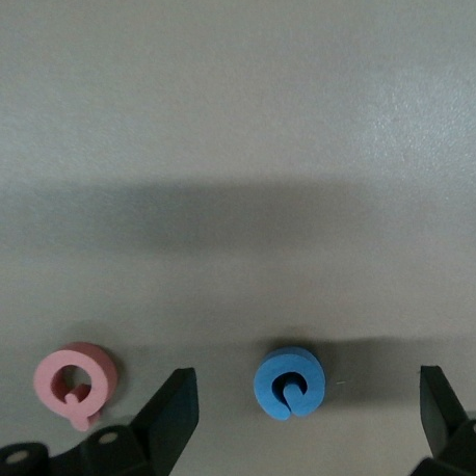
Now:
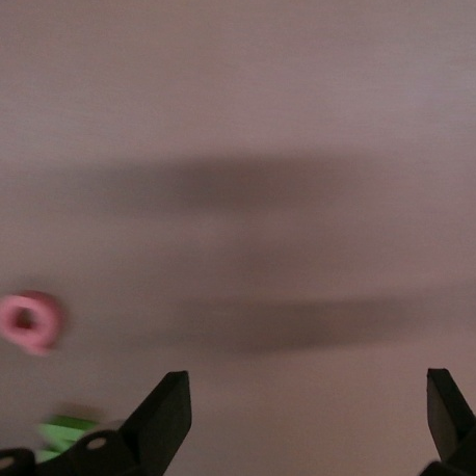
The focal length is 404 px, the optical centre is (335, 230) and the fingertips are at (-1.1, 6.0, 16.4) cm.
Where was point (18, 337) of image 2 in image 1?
[63, 405]
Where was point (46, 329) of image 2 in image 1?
[95, 395]
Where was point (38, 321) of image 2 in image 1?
[87, 384]
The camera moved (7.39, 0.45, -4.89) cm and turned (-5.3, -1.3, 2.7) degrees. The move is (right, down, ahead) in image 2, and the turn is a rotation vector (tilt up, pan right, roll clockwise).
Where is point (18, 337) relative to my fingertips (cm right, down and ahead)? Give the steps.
Same point in image 1: (63, 405)
Lens distortion: small
Without the rotation = (63, 405) rotated by (5.3, 1.3, -2.7) degrees = (93, 372)
Shift in x = 93 - 18 = 75 px
Pixels from centre = 93 - 335 = -242 px
Depth = (focal length * move right - pixels from centre * move ahead) / shift = (404 * 7.39 - (-242) * (-4.89)) / 75 = (2985.56 - 1183.38) / 75 = 1802.18 / 75 = 24.0 cm
Right of the camera ~ -19.1 cm
Down from the camera ~ 6.5 cm
Offset = (right, down, depth) - fingertips = (-19.1, 6.5, 24.0) - (-1.1, 6.0, 16.4) = (-18.0, 0.5, 7.6) cm
If I closed now, would that point be between the fingertips? no
